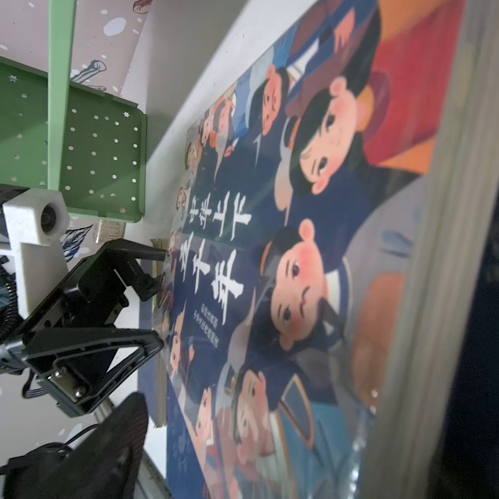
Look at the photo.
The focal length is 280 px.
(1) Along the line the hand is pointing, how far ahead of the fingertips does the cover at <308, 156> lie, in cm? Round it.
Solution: 4
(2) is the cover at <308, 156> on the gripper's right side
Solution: Yes.
